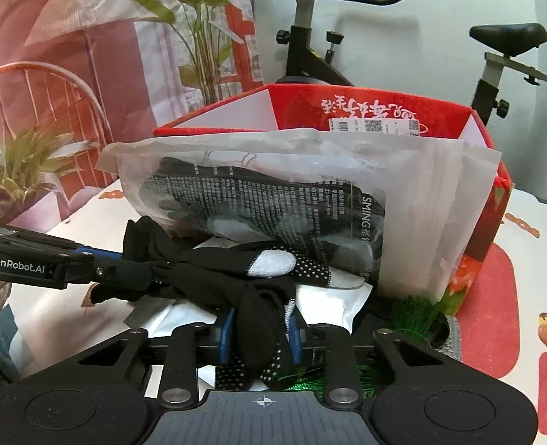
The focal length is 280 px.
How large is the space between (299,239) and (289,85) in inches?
11.67

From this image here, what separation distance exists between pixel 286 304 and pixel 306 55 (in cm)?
86.9

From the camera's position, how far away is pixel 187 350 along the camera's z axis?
7.7cm

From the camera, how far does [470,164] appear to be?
3.96 inches

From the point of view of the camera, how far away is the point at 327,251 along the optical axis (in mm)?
182

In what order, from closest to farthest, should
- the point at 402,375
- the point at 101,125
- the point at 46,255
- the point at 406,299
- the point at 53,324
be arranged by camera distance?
the point at 402,375 < the point at 46,255 < the point at 406,299 < the point at 53,324 < the point at 101,125

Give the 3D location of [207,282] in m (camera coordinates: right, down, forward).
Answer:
(-0.040, 0.036, 0.165)

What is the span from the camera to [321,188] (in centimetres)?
15.5

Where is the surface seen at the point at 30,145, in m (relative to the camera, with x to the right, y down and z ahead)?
(-0.391, -0.137, 0.325)

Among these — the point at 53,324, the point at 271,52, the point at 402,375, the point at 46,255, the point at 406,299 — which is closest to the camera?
the point at 402,375

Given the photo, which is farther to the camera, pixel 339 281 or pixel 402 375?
pixel 339 281

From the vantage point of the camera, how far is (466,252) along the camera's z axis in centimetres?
15.6

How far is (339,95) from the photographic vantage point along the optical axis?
36.0 cm

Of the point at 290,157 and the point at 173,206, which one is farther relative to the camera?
the point at 173,206

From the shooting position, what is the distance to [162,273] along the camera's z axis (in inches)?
7.09

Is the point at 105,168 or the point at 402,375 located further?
the point at 105,168

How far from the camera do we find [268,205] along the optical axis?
180 mm

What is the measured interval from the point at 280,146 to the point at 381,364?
11.3 cm

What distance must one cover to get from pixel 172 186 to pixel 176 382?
17.4cm

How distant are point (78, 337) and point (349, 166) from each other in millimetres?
274

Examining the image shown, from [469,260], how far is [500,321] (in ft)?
0.303

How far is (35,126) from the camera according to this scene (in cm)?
32.2

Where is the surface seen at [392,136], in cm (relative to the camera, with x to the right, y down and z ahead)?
(5.1, -3.8, 11.1)
